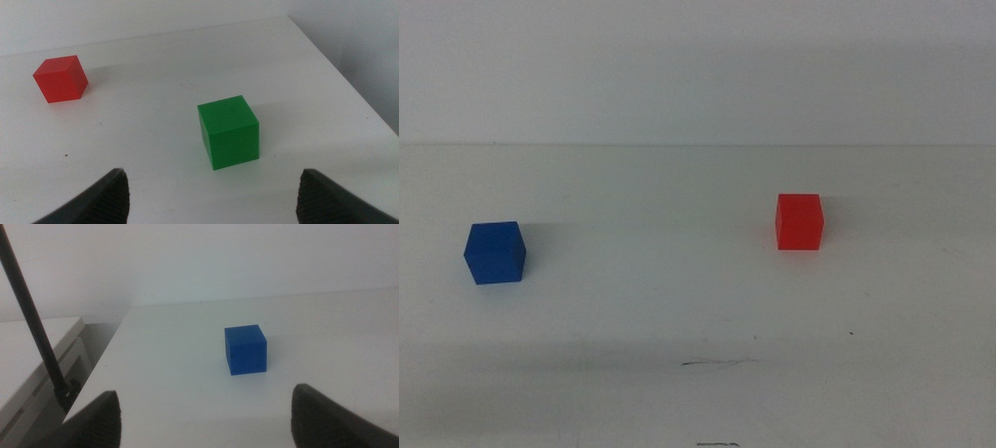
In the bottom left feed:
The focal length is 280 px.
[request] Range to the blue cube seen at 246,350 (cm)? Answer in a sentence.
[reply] Relative to the camera, the blue cube seen at 246,350 sits at a depth of 37.8 cm.
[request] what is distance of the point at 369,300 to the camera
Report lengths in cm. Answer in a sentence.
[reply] The distance between the lens and the point at 369,300 is 56.4 cm.
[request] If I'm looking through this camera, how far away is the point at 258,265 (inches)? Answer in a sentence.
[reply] The camera sees the point at 258,265 at a depth of 23.5 in.
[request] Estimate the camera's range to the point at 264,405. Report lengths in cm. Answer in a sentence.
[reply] The camera is separated from the point at 264,405 by 34.3 cm.
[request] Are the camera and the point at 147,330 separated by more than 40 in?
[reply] No
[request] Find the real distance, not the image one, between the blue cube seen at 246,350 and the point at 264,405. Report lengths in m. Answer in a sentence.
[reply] As the crow flies, the blue cube seen at 246,350 to the point at 264,405 is 0.076 m.
